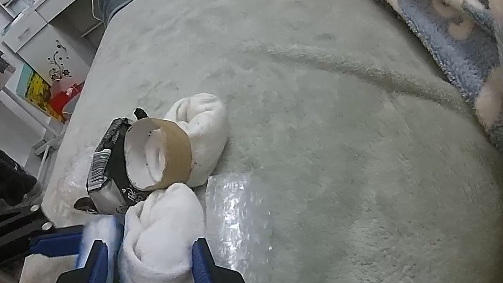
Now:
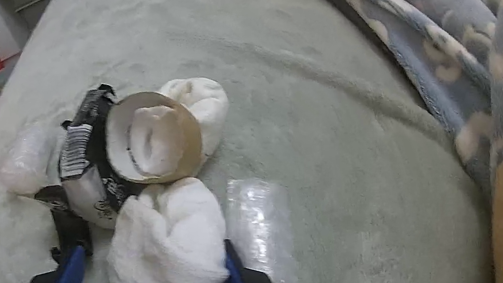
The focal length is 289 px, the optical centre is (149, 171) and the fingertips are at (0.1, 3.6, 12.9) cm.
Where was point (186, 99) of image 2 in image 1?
[188, 116]
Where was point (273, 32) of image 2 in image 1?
[289, 26]
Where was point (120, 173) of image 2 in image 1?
[134, 184]
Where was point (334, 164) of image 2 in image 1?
[333, 152]
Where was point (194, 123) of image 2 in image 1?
[183, 137]
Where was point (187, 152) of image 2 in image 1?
[171, 164]
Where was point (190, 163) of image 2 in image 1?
[176, 172]
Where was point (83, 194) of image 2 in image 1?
[106, 202]
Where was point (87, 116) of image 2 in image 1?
[109, 142]
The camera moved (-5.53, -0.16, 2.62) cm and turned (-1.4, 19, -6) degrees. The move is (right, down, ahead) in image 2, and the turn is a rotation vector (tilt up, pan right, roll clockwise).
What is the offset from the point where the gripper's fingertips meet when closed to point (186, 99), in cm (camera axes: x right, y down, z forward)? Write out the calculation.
Match in image 1: (188, 116)
Lens distortion: small
With the camera's turn undone = (188, 116) rotated by (1.4, -19, 6) degrees = (97, 108)
Disparity in x = 97 - 186 = -89 px
Pixels from centre = 97 - 149 = -52 px
Depth = (focal length * move right - pixels from centre * move ahead) / disparity = (289 * (-5.53) - (-52) * 2.62) / (-89) = (-1598.17 - (-136.24)) / (-89) = -1461.93 / (-89) = 16.4 cm
Right of the camera: about 2.2 cm
Down from the camera: about -4.2 cm
Offset = (right, down, depth) - fingertips = (2.2, -4.2, 16.4) - (0.1, 3.6, 12.9) = (2.1, -7.8, 3.5) cm
Between the fingers? no
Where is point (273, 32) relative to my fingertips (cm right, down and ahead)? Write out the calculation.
Match in image 1: (289, 26)
Lens distortion: too large to triangulate
Depth by eye: about 25.9 cm
Right of the camera: about 13.1 cm
Down from the camera: about -14.7 cm
Offset = (right, down, depth) - fingertips = (13.1, -14.7, 25.9) - (0.1, 3.6, 12.9) = (13.0, -18.3, 13.0) cm
Between the fingers? no
